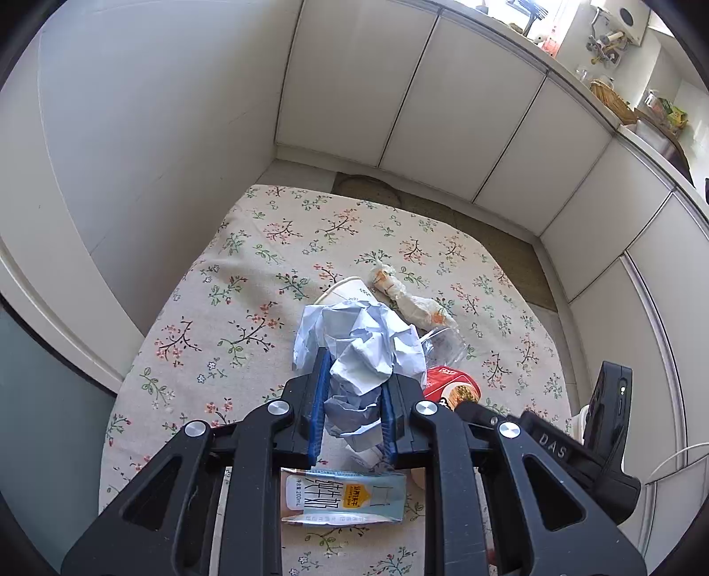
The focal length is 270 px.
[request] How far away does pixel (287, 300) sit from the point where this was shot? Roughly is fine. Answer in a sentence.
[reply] The camera is separated from pixel (287, 300) by 0.30 meters.
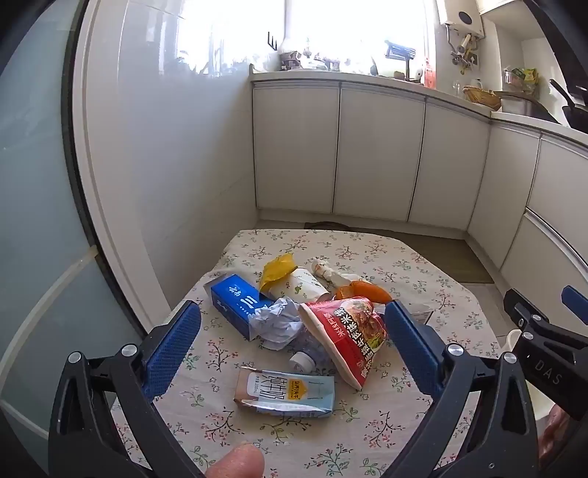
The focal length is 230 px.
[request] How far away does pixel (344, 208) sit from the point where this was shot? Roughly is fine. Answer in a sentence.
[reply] The camera is separated from pixel (344, 208) by 1.11 meters.
